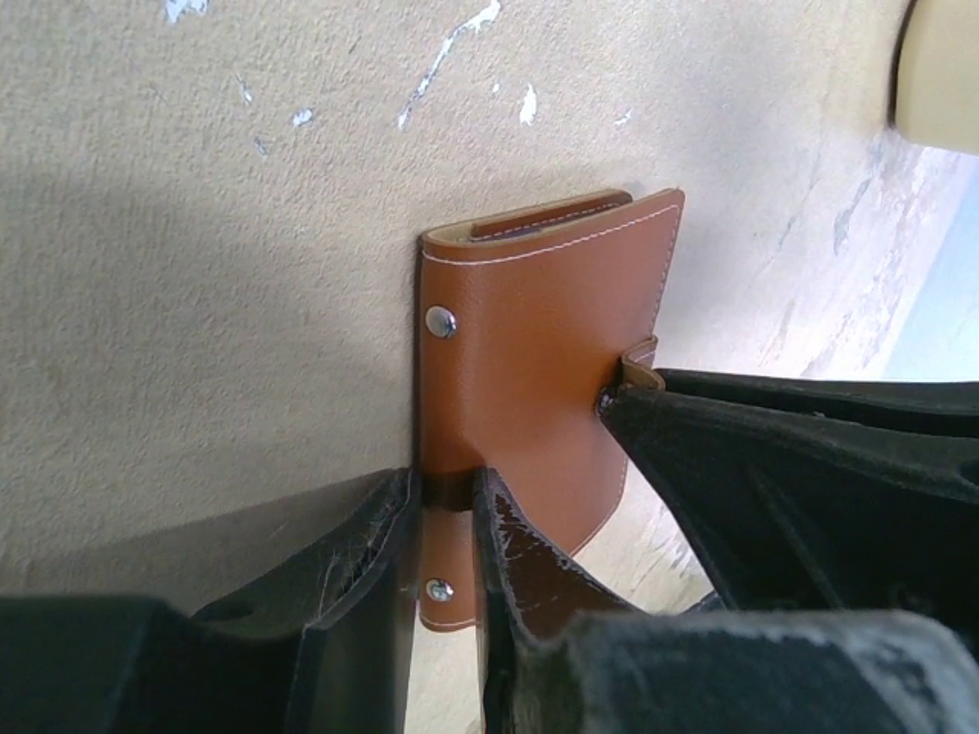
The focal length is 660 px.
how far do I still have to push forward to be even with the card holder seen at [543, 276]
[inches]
about 1.1in

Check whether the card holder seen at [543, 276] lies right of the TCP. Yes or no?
yes

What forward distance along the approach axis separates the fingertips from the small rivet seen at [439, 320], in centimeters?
about 1.4cm

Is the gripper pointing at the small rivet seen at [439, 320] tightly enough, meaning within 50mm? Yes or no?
yes

